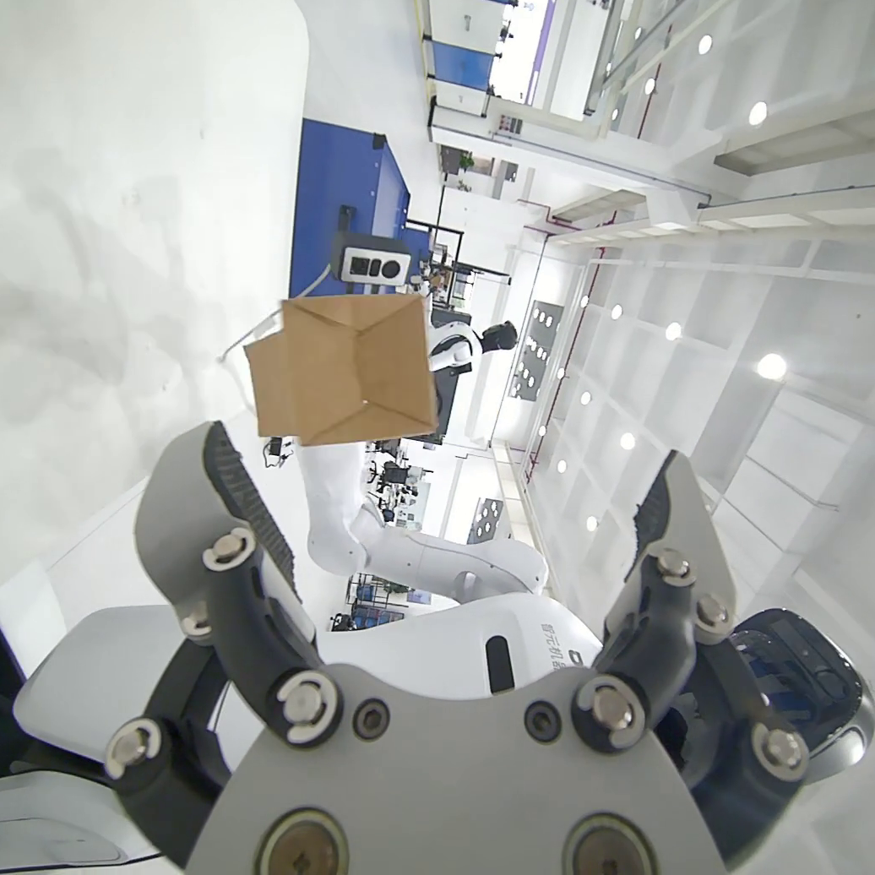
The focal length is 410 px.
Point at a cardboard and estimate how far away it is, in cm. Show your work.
Location: (344, 372)
Edges: (333, 296), (346, 442)
Size in the image = √((346 − 333)² + (442 − 296)²) = 147 px
Real size ≈ 8.4 cm
Depth = focal length × real size / size in the image = 410 × 8.4 / 147 = 23.4 cm
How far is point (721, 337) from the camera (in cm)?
509.7
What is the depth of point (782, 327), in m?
4.457
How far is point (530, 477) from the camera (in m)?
8.237
